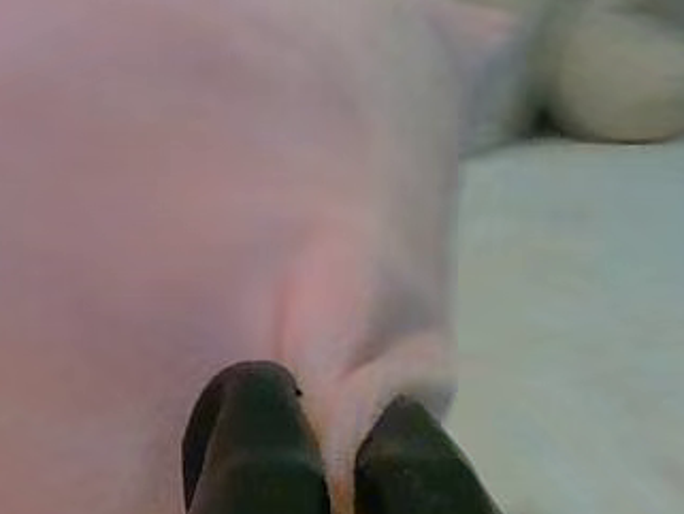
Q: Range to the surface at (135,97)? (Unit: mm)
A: about 153 mm
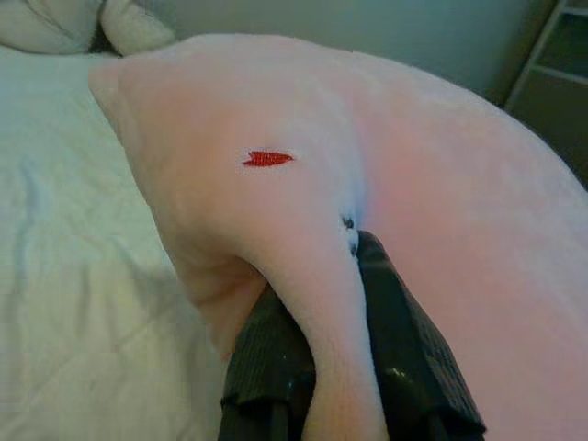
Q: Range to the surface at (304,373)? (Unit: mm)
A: about 57 mm
